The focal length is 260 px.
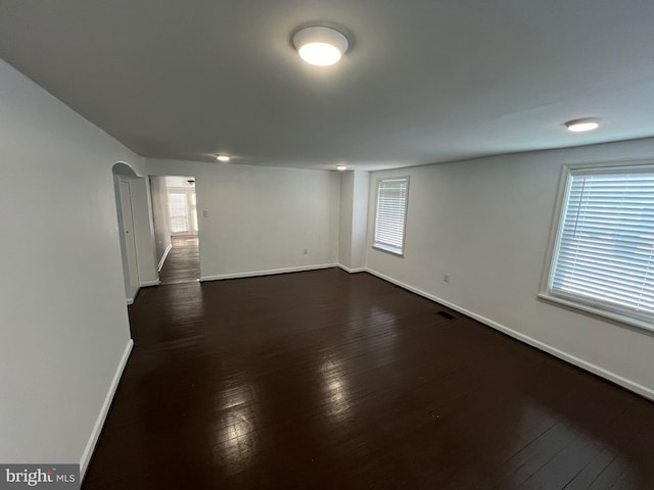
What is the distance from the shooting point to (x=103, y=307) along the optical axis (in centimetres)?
210

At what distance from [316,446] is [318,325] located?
1.72 metres

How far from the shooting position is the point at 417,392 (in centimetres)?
229

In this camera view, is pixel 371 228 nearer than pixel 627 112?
No

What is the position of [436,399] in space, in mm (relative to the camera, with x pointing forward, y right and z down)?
(2213, 942, 1328)

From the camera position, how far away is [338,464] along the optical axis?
1.64m

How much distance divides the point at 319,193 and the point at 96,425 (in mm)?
4926

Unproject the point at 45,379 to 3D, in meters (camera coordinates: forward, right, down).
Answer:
(1.28, -1.40, 0.67)

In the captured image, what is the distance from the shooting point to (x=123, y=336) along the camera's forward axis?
258 cm

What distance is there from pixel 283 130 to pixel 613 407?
3.70 m

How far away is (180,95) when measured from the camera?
154cm

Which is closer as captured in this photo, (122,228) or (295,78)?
(295,78)

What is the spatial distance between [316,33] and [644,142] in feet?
10.0

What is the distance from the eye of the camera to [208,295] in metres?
4.42

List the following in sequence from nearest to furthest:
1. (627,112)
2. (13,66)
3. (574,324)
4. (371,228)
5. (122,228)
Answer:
(13,66) < (627,112) < (574,324) < (122,228) < (371,228)

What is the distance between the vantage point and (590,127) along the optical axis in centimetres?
190

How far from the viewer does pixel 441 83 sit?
1292mm

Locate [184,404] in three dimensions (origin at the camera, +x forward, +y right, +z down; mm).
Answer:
(2080, -1149, 1289)

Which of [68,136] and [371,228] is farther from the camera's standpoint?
[371,228]

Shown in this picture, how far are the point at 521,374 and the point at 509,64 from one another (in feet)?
9.15

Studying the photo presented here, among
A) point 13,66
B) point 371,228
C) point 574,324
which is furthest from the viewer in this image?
point 371,228

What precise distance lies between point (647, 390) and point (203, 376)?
3986 mm

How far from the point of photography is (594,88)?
130cm
